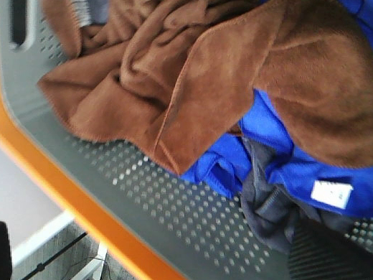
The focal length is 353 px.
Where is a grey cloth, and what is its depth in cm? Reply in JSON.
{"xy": [266, 205], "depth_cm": 34.8}
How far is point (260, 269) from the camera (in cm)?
32.6
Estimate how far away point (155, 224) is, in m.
0.337
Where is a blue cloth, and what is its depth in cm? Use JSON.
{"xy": [266, 139], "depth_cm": 32.5}
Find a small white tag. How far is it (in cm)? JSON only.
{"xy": [331, 193], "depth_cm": 29.3}
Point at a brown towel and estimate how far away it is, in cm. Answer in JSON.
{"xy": [209, 74], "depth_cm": 29.5}
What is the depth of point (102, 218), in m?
0.326
